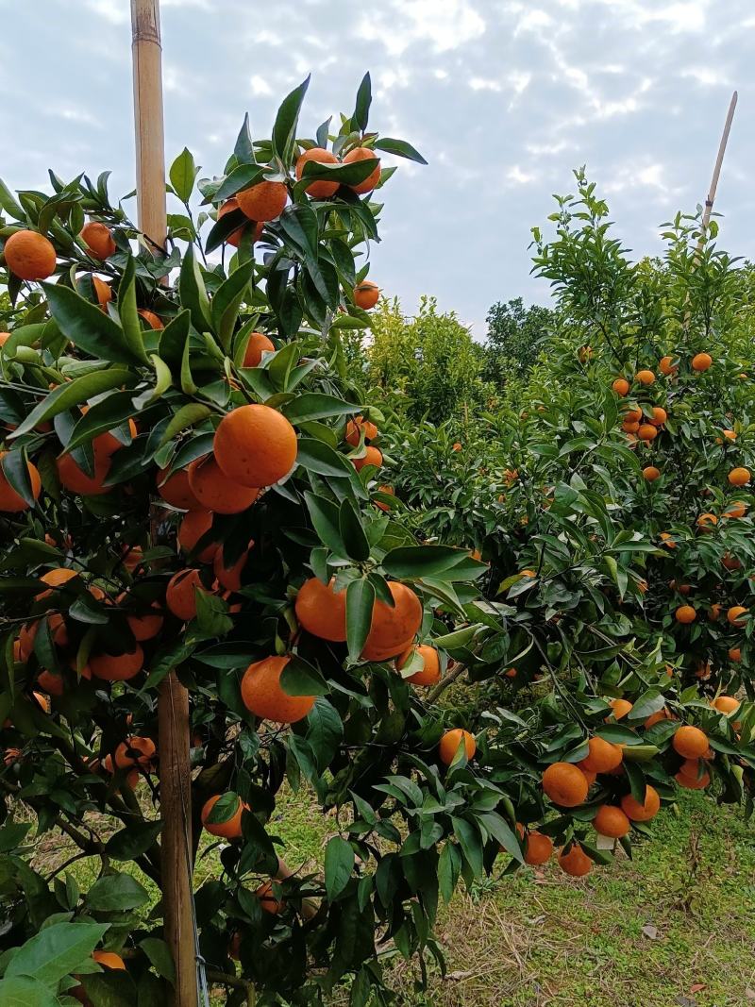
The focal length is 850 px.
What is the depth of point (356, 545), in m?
0.70
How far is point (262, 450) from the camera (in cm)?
63.4
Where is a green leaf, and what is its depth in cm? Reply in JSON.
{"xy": [74, 395], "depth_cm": 63.1}
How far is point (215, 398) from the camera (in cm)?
65.7
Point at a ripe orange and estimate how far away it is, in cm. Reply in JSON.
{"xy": [255, 446], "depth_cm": 63.1}
